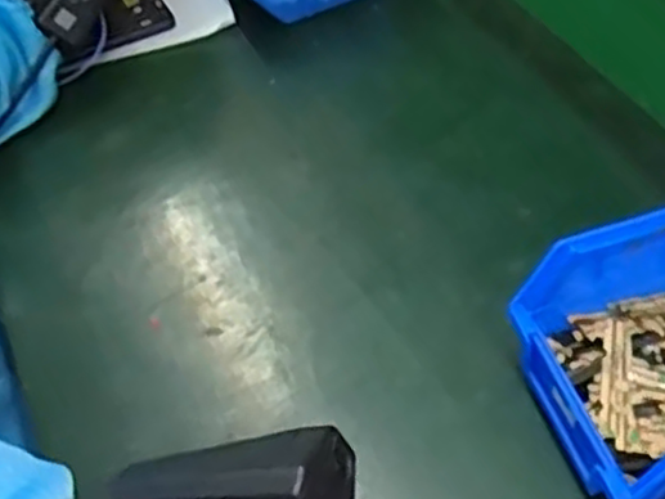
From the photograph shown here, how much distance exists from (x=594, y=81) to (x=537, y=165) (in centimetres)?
7.9

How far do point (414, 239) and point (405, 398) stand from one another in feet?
0.322

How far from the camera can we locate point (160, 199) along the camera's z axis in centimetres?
52.5

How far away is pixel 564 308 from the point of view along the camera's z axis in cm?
39.5

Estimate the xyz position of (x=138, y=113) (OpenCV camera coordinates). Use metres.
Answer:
(-0.132, -0.093, 0.588)

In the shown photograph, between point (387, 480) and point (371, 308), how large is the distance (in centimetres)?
9.5

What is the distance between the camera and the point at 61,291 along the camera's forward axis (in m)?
0.485

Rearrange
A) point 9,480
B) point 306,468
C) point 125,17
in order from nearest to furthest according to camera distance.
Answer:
1. point 306,468
2. point 9,480
3. point 125,17

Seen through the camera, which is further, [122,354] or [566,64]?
[566,64]

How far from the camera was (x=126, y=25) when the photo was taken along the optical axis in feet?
2.024

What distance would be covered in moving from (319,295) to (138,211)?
0.136 metres

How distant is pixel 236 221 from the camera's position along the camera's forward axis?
1.614 ft

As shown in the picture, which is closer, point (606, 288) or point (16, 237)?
point (606, 288)

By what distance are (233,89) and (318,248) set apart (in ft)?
0.533

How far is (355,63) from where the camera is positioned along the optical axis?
59.0 centimetres

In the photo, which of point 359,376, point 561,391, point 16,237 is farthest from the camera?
point 16,237

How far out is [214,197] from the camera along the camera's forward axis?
0.507 meters

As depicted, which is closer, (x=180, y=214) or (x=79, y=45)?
(x=180, y=214)

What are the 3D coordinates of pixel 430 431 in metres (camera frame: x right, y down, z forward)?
(0.046, 0.085, 0.404)

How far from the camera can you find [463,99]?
1.812 ft

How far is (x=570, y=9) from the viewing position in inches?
45.79

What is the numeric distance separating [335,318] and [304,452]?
0.195 meters

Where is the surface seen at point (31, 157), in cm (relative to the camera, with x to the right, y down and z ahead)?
(-19.4, -6.1, 56.9)
